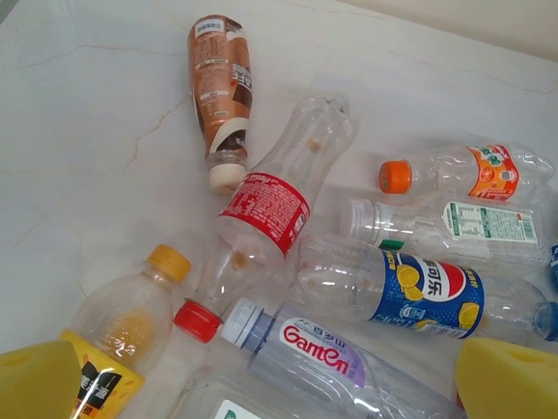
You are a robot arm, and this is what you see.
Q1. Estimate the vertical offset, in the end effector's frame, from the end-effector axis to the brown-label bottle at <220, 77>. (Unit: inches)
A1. 1.5 up

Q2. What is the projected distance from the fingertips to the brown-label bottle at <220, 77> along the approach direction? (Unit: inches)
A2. 11.1

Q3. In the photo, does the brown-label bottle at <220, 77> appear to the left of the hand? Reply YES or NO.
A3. YES.

